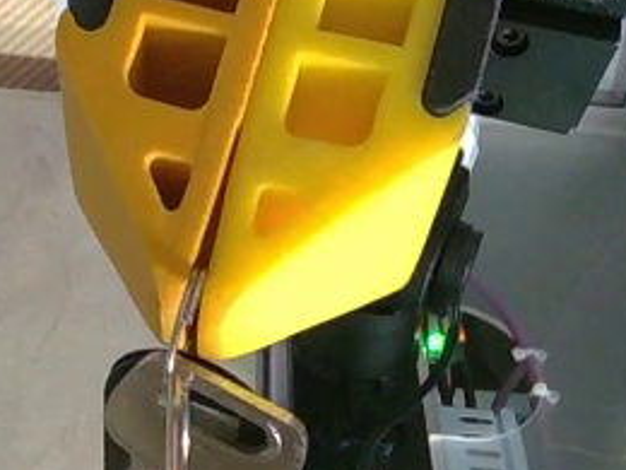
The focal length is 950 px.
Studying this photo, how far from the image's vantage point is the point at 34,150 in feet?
2.139

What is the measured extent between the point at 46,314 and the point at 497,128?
1.263 feet

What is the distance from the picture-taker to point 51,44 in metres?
0.766

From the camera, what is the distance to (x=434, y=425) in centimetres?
52.4

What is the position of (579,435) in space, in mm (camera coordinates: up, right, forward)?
(-106, 140, 535)

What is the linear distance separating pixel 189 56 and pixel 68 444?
39.9cm

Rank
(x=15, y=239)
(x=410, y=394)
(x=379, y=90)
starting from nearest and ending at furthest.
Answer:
(x=379, y=90) < (x=410, y=394) < (x=15, y=239)

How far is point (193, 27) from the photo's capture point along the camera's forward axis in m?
0.110

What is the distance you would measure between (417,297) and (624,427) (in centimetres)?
17.2

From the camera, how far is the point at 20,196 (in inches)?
24.12

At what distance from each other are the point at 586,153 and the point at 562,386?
0.245 m

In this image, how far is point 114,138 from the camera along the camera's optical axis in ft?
0.351

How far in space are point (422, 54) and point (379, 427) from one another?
402 mm

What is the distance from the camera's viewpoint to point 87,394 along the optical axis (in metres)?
0.501

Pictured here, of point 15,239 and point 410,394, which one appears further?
point 15,239

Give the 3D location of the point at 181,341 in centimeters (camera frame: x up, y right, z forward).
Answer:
(-1.2, -1.5, 10.5)

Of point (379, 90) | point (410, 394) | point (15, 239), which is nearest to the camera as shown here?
point (379, 90)

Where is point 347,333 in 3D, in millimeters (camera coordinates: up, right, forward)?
(-49, 16, 483)

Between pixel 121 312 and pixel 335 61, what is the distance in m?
0.458

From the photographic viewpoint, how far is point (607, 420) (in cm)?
54.6

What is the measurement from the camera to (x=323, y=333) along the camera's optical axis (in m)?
0.496
